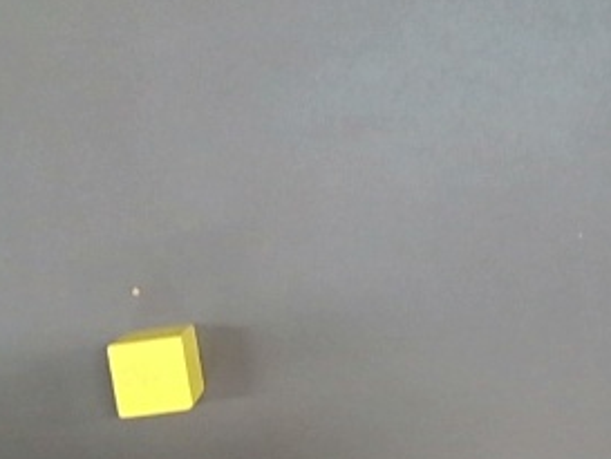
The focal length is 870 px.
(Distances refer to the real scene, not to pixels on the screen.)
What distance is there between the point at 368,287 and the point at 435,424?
0.359ft

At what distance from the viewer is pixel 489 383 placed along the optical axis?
23.66 inches

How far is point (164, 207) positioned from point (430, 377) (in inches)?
8.65

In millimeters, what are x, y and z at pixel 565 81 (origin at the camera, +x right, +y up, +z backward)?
(176, 100, -585)

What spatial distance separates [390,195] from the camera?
597mm

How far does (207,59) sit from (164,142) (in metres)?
0.06

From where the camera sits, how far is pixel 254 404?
0.61 metres

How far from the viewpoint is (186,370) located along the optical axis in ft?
1.82

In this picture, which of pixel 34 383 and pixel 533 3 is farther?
pixel 34 383

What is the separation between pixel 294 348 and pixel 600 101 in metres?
0.27

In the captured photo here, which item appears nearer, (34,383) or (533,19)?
(533,19)

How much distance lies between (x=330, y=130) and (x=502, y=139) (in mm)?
117

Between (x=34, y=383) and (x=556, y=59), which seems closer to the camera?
(x=556, y=59)

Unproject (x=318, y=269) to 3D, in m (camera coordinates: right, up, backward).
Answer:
(0.010, -0.029, -0.604)

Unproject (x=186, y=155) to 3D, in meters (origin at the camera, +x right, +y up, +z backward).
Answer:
(-0.079, 0.049, -0.605)

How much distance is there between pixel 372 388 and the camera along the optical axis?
1.991 feet

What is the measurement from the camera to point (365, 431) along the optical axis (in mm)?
609

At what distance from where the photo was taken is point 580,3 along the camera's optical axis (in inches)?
22.89

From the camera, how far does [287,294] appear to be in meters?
0.61

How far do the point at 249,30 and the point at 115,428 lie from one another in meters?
0.29

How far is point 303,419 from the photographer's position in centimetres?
61.1
